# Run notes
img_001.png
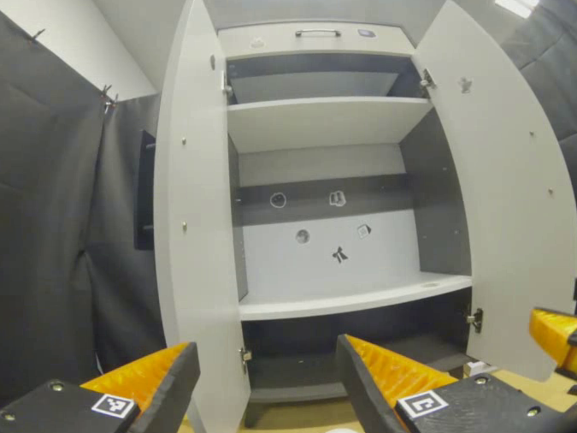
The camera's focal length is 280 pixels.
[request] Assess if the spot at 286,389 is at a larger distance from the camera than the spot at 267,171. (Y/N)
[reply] N.
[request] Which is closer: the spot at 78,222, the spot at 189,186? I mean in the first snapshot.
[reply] It looks like the spot at 189,186 is nearer.
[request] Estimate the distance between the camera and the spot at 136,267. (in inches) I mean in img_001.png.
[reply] It's roughly 27.7 inches from the lens.
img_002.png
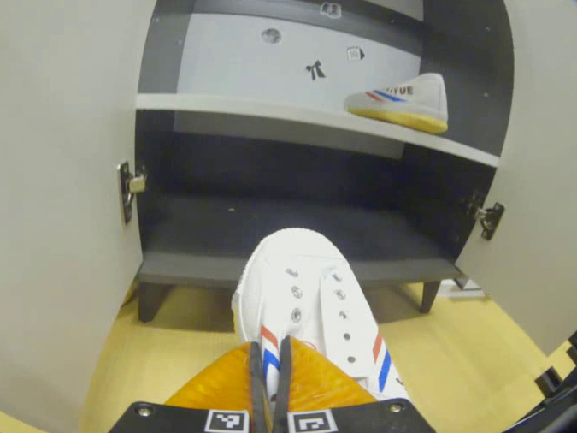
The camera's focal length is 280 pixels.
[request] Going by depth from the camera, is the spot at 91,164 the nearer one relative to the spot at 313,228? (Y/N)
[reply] Y.
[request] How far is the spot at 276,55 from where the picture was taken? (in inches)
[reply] I'd estimate 16.2 inches.
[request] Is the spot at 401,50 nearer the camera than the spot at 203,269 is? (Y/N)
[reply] N.
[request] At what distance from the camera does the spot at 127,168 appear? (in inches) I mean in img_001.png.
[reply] That's 30.5 inches.
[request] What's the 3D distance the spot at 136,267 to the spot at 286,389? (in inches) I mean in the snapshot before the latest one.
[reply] I'd say 22.4 inches.
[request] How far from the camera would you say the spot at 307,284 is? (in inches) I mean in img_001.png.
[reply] I'd say 27.1 inches.
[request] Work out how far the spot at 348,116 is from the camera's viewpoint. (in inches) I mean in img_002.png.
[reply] 8.9 inches, roughly.
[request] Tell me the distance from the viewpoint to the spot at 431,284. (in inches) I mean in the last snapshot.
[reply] Around 15.6 inches.
